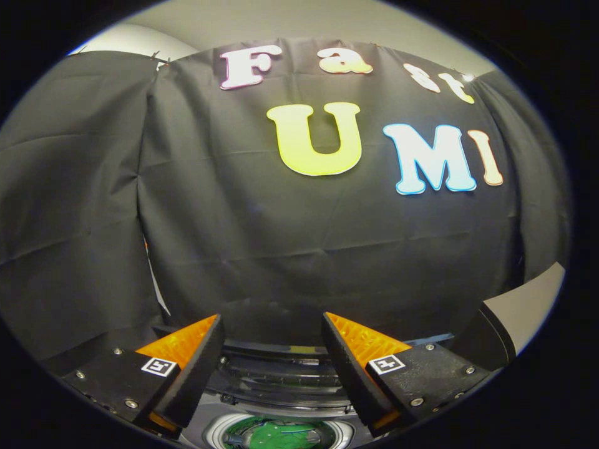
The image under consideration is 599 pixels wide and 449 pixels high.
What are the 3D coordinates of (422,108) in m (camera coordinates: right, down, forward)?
(0.518, -0.540, 0.575)

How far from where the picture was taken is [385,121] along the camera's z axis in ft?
2.022

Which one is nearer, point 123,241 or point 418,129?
point 123,241

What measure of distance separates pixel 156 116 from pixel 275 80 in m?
0.484

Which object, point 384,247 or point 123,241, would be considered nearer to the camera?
point 123,241

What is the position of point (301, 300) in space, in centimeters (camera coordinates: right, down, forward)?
(1.1, 30.0, 66.5)

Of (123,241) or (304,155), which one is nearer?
(123,241)

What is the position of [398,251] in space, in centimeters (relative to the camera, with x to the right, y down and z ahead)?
(34.9, 10.1, 65.3)

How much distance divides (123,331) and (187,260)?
368 mm

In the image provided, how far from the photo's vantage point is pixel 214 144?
589 mm

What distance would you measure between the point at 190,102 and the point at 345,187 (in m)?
0.685

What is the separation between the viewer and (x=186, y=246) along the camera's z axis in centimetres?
56.9

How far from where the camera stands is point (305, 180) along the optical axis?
65.5 cm

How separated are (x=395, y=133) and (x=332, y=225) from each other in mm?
462

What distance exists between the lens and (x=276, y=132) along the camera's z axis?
2.086ft

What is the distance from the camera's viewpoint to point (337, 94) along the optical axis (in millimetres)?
616

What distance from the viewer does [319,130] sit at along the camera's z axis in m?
0.637

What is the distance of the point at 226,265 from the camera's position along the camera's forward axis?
616 millimetres

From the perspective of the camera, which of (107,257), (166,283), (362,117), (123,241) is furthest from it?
(362,117)

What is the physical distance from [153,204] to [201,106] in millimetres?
448

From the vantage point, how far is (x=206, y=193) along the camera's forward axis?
592 millimetres

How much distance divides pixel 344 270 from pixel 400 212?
29.6 cm

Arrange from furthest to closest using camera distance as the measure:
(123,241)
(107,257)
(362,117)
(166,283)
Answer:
(362,117) > (166,283) > (123,241) > (107,257)
